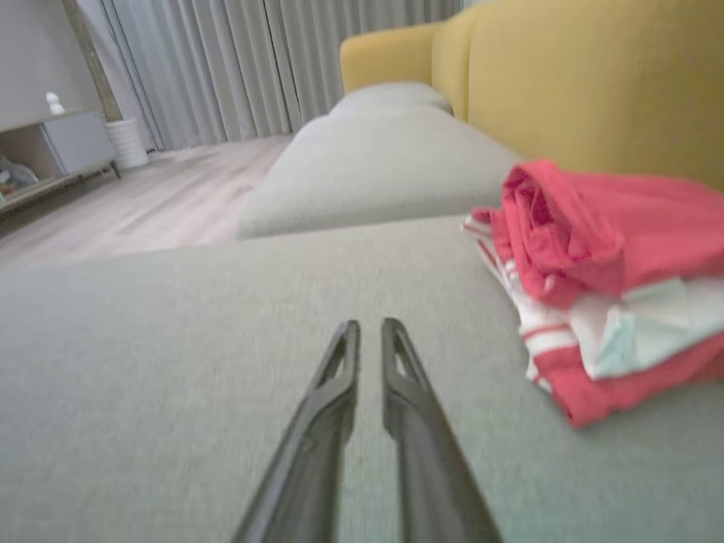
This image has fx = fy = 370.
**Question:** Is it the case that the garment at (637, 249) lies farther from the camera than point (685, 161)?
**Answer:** No.

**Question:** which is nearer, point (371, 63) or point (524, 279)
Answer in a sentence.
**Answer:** Point (524, 279) is in front.

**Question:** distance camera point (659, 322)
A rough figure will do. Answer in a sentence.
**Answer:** I'd say 17 cm.

